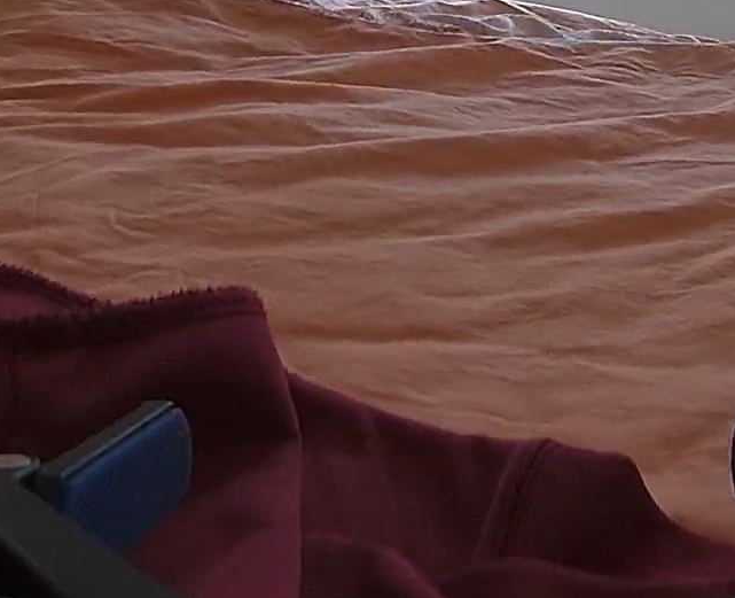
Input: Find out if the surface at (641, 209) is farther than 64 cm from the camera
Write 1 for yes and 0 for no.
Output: 0
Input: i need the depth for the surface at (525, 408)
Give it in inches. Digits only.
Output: 12.9
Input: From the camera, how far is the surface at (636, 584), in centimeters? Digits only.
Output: 22.4
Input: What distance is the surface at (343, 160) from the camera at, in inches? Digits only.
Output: 19.7
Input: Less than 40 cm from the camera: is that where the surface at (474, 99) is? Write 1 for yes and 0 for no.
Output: 0
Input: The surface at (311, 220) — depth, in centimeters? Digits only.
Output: 44.4
